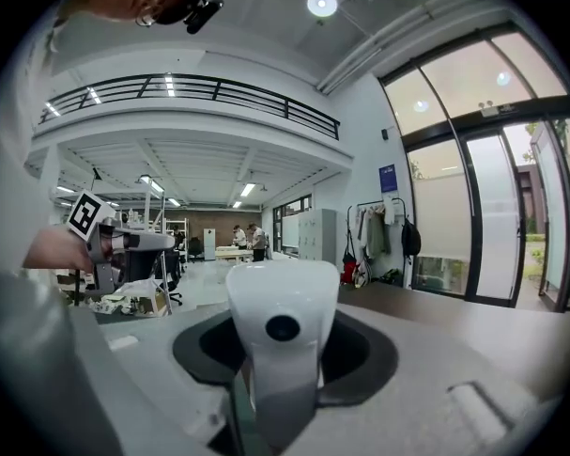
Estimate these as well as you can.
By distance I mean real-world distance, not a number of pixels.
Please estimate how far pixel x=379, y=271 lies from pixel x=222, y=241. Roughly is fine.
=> Best guess: 5.6 m.
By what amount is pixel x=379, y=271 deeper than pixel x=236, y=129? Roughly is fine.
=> About 0.4 m further away.
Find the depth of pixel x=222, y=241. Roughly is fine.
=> Looks like 5.7 m.
